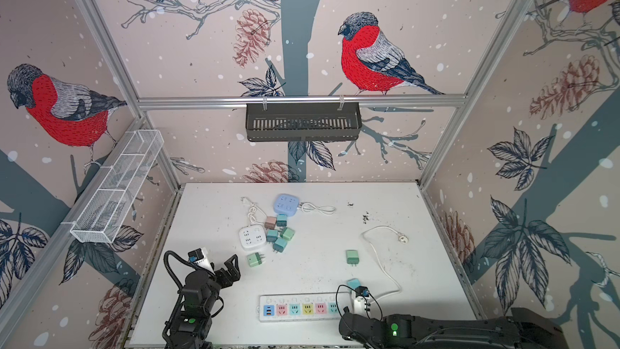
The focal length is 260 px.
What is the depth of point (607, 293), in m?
0.53
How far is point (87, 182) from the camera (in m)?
0.74
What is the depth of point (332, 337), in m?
0.81
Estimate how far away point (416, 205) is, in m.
1.16
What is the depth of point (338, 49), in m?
0.85
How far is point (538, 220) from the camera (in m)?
0.67
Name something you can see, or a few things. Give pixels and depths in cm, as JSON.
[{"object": "pink plug adapter", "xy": [271, 220], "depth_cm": 107.9}, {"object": "white wire mesh shelf", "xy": [101, 218], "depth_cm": 71.9}]
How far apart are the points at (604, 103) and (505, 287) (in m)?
0.53
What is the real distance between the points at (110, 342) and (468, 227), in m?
1.29
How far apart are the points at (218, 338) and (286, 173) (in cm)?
74.8
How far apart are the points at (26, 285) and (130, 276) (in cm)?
40.0
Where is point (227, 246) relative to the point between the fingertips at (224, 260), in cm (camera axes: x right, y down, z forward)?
-2.8, -1.7, 16.8
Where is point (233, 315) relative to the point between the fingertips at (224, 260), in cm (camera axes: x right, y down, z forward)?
3.0, 18.1, -0.3
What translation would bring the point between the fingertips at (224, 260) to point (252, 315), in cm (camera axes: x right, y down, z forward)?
9.4, 17.9, -0.7
